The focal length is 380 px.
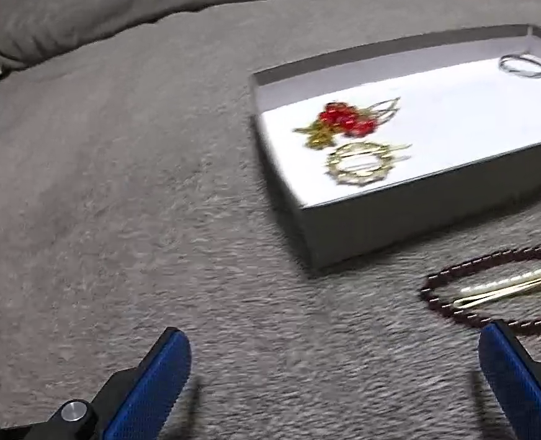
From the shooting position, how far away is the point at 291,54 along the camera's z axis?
15.56 inches

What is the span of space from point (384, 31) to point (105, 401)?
18.14 inches

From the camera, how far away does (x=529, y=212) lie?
159 millimetres

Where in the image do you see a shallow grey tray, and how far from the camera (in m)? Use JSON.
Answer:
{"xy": [492, 194], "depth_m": 0.158}

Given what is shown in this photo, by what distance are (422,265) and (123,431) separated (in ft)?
0.438

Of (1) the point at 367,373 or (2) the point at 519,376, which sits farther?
(1) the point at 367,373

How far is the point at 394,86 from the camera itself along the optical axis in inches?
11.55

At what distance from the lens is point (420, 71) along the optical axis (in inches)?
11.95

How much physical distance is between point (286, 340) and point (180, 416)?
0.166ft

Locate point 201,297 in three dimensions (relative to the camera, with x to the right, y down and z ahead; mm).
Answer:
(-32, 35, 169)

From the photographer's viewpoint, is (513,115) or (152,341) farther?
(513,115)

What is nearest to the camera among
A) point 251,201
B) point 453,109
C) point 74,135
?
point 251,201

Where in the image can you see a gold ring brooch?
[362,166]

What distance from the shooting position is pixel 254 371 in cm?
13.4

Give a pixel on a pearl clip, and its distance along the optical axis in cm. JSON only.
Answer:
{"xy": [507, 290], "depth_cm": 13.2}

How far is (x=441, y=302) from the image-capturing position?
5.45 inches

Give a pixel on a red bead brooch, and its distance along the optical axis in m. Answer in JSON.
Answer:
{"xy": [346, 119], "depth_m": 0.254}

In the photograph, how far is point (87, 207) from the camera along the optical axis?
26.1cm

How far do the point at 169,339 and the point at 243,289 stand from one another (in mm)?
62

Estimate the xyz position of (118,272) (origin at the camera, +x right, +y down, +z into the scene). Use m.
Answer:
(-0.084, 0.028, 0.196)

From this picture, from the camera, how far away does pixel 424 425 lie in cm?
10.4
